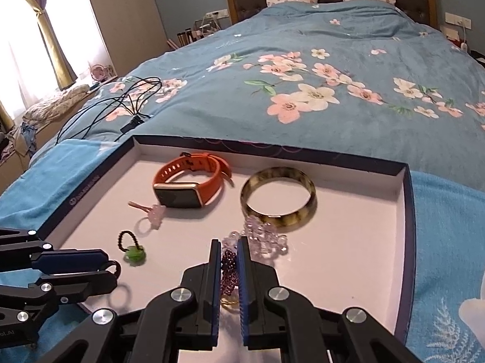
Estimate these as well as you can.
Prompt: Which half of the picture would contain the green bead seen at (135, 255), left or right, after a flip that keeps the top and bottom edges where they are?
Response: right

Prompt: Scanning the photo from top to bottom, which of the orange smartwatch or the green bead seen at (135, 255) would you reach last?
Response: the green bead

